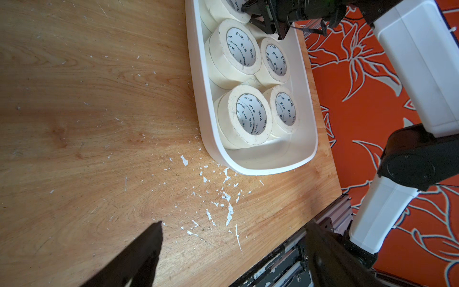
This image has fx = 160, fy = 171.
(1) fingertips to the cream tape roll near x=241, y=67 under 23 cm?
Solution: No.
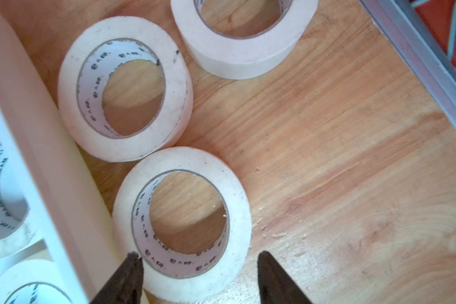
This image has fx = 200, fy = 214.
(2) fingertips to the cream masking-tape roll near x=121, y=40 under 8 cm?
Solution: No.
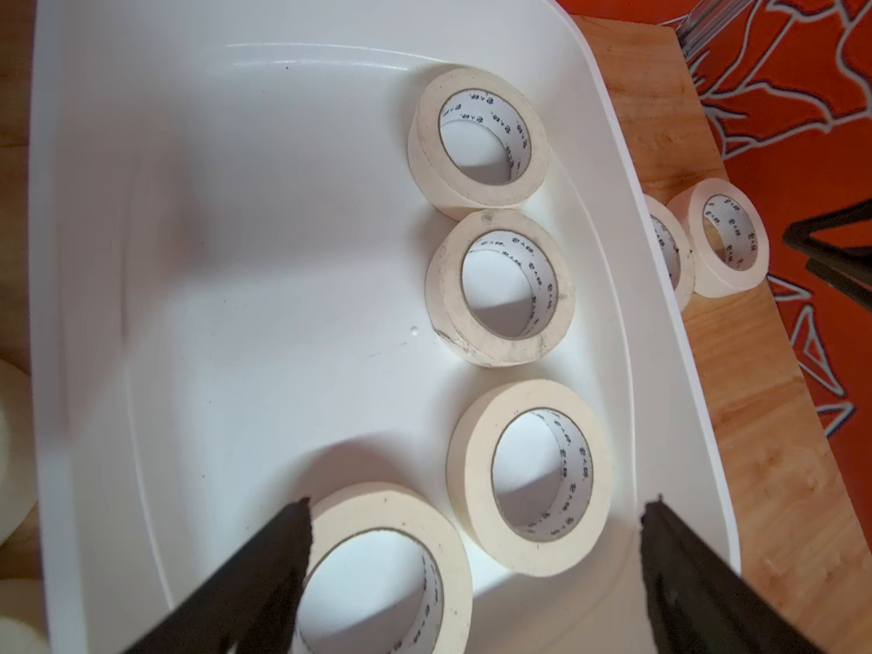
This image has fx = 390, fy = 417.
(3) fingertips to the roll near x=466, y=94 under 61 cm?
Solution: Yes.
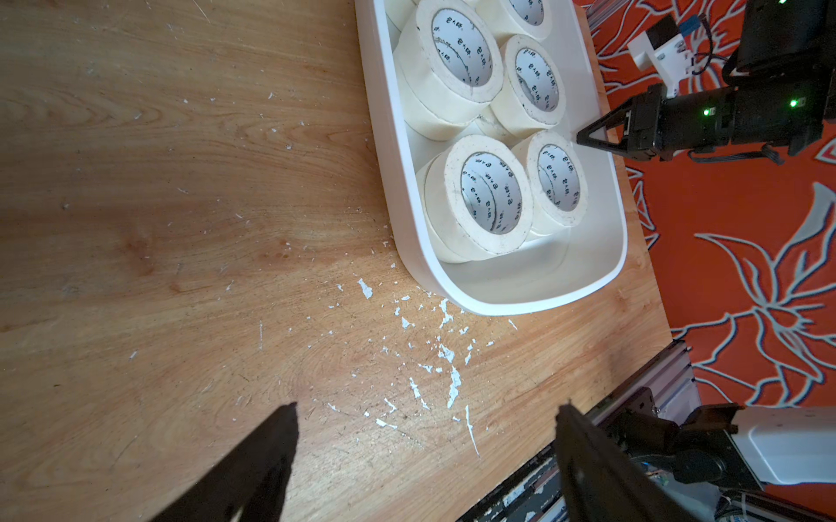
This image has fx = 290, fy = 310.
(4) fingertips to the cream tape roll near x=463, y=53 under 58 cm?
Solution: Yes.
